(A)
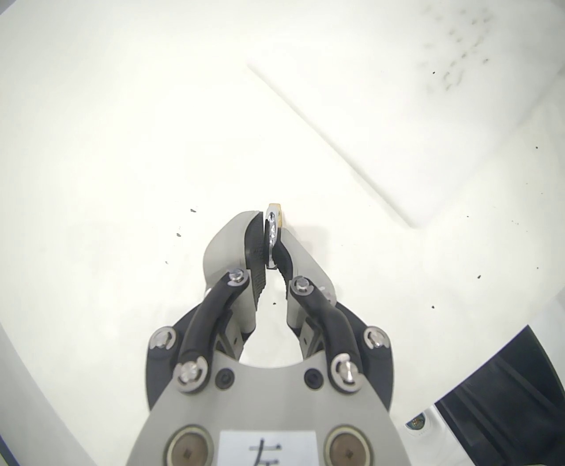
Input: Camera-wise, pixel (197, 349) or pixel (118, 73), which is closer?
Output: Pixel (197, 349).
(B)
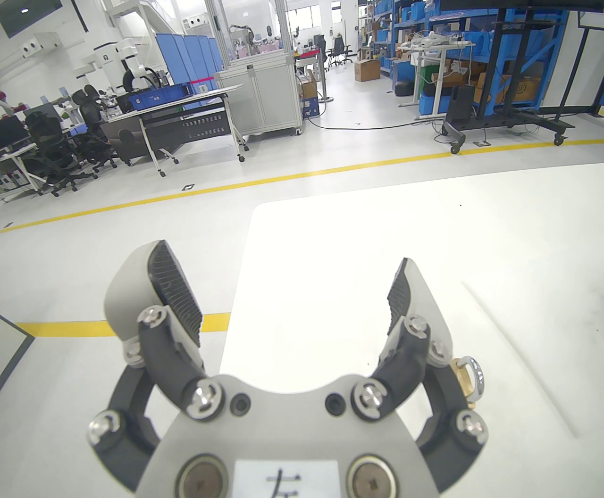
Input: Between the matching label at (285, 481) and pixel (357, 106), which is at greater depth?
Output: Pixel (357, 106).
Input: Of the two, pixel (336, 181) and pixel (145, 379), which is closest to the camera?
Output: Pixel (145, 379).
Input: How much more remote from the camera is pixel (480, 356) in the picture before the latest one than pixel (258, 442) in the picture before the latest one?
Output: 126 millimetres.
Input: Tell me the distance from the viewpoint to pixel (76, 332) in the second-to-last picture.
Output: 177 millimetres.
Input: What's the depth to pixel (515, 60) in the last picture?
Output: 1813 millimetres.
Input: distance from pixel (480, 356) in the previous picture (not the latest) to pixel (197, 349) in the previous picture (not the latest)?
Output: 246 millimetres.
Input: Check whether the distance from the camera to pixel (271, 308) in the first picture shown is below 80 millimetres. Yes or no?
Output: No.
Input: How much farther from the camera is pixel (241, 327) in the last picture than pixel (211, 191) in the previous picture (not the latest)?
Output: 144 millimetres.
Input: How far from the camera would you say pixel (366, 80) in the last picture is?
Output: 4710 millimetres.
